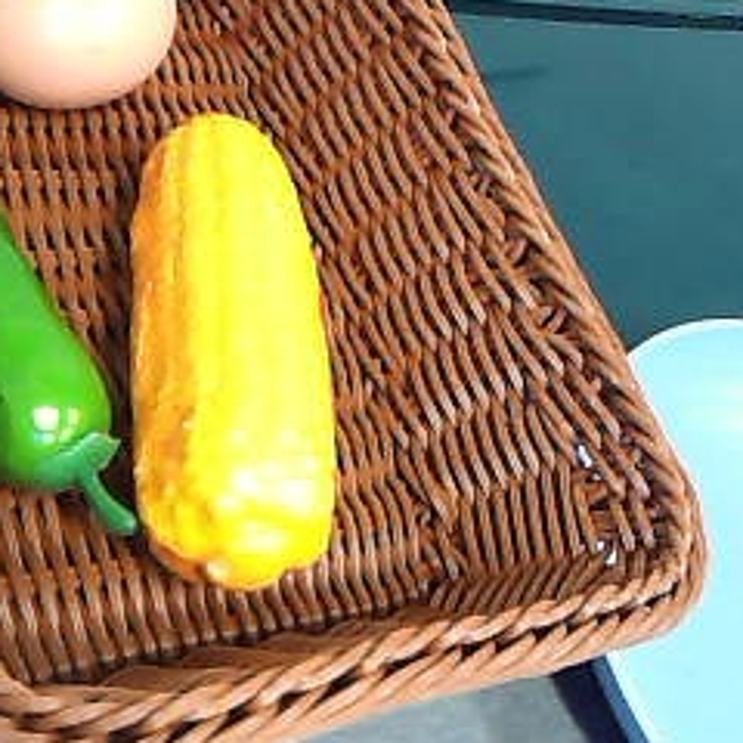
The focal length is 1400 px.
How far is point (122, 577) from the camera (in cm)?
32.2
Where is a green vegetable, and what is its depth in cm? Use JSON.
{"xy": [20, 388], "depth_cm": 29.5}
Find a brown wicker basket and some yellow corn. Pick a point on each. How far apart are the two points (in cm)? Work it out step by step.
Brown wicker basket: pixel (515, 527), depth: about 35.6 cm
Yellow corn: pixel (233, 385), depth: about 30.2 cm
Offset across the image: about 7.5 cm
Depth offset = 35.6 - 30.2 = 5.4 cm
Straight-line distance = sqrt(offset across the image^2 + depth offset^2) = sqrt(7.5^2 + 5.4^2) = 9.2 cm
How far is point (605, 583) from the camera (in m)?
0.323
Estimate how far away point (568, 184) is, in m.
0.481
